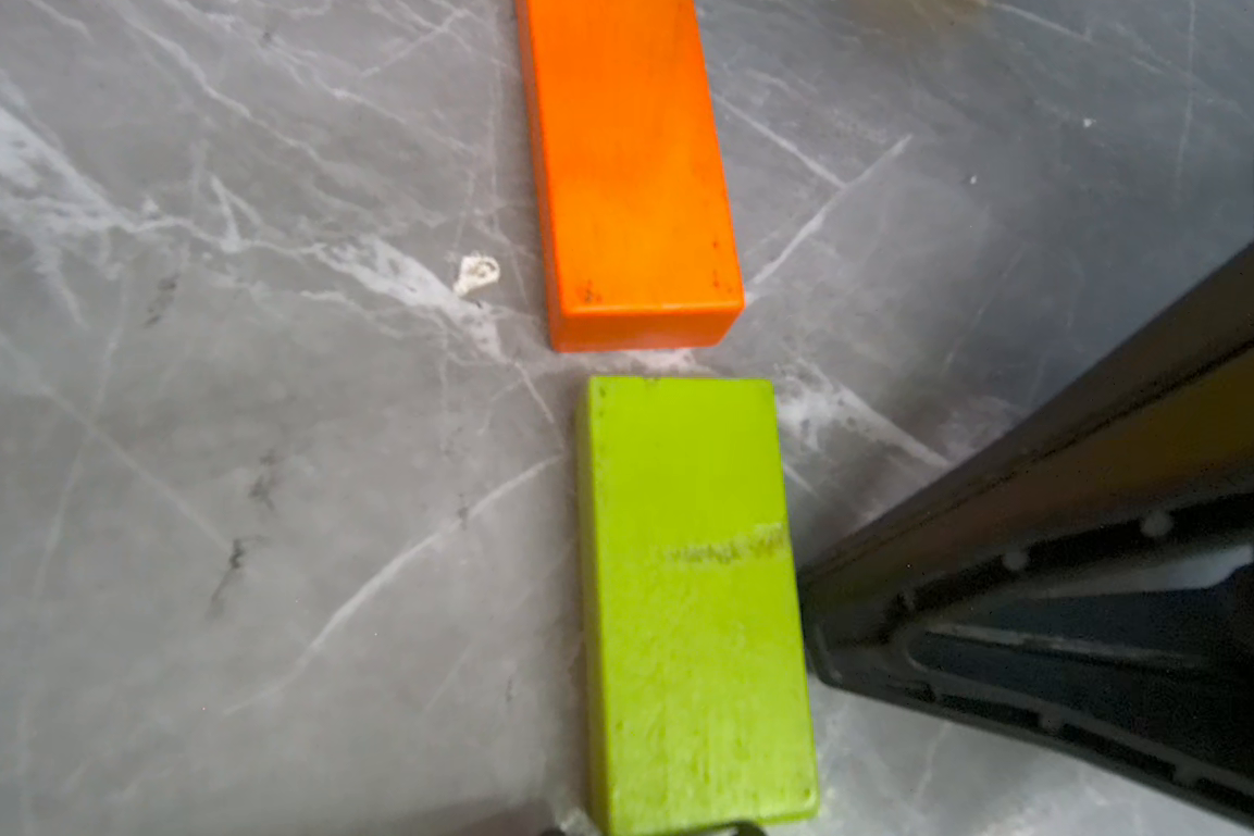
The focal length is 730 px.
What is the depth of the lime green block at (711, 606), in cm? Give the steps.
True size ≈ 3.0 cm
Opposite edges: (586, 611), (796, 603)
Apparent size = √((796 − 586)² + (611 − 603)²) = 210 px
Distance = focal length × true size ÷ apparent size = 730 × 3.0 ÷ 210 = 10.4 cm
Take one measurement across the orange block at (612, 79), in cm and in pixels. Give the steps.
True size ≈ 3.0 cm
Opposite edges: (527, 88), (705, 70)
Apparent size = √((705 − 527)² + (88 − 70)²) = 179 px
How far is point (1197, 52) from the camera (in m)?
0.174
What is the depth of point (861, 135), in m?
0.144
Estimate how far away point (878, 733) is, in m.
0.113
